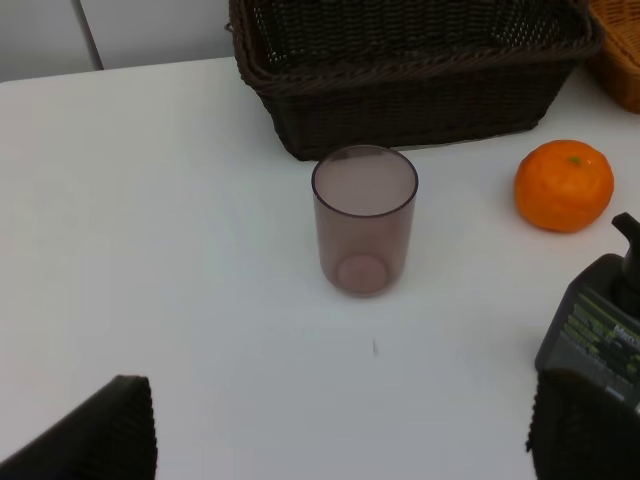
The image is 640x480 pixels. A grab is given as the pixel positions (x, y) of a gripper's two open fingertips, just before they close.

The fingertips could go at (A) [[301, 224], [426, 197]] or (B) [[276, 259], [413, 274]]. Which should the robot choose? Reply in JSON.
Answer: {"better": "A", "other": "misses"}

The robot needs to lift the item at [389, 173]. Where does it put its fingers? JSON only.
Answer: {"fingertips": [[297, 207], [430, 211]]}

